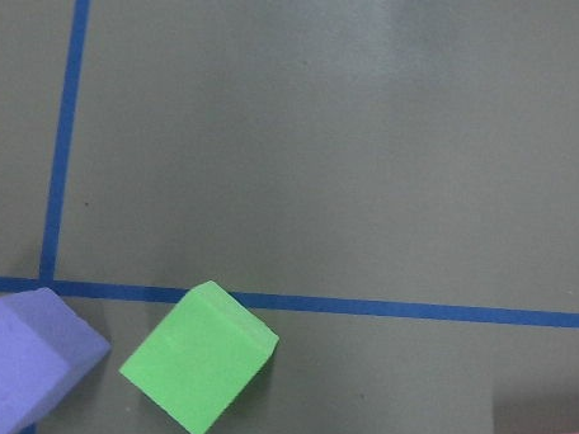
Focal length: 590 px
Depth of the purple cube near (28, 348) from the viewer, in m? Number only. 0.328
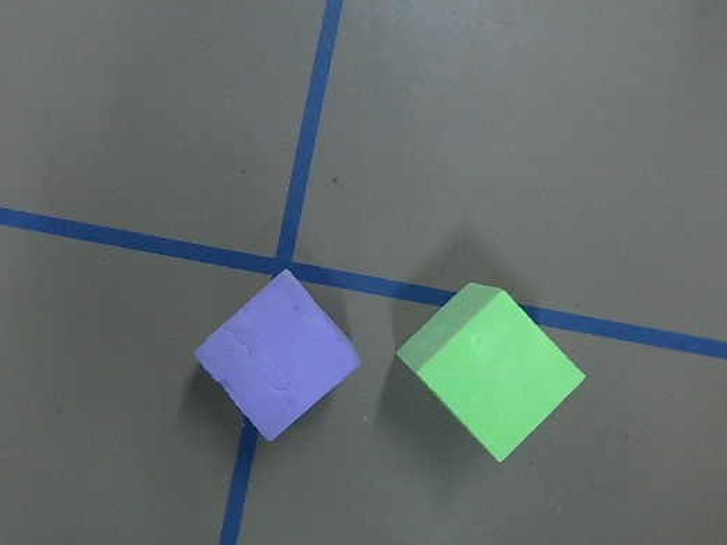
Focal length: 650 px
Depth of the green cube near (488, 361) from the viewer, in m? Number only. 0.319
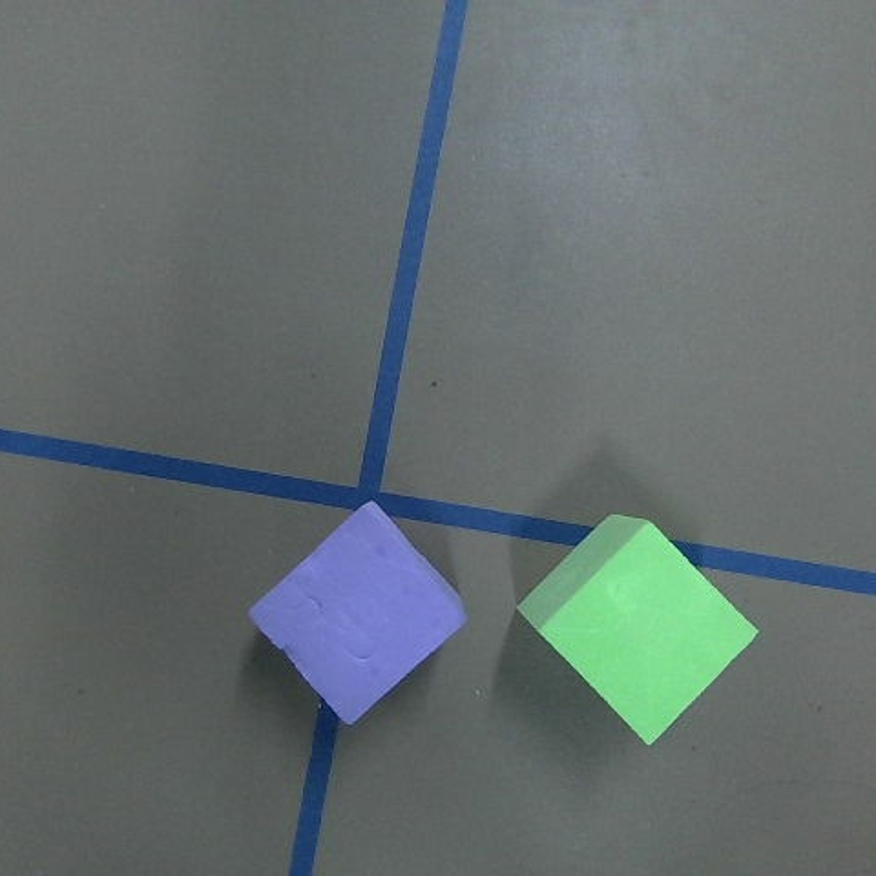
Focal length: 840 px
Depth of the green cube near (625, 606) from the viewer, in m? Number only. 0.318
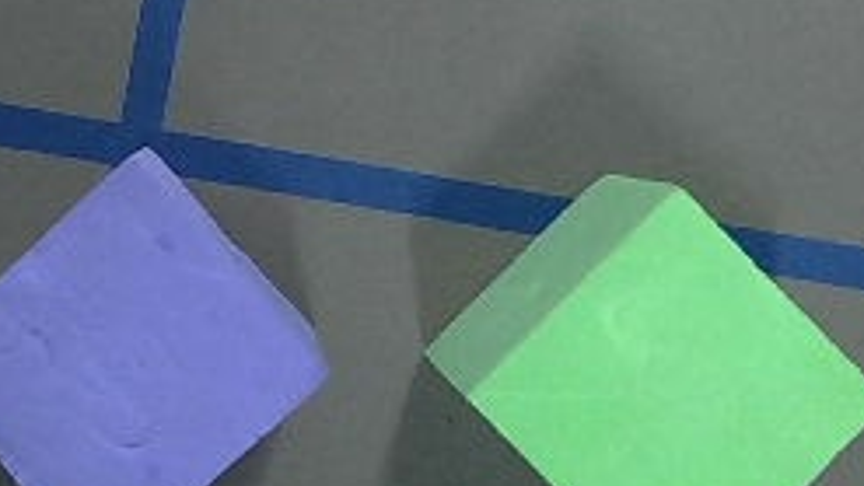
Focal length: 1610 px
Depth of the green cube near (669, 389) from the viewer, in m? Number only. 0.318
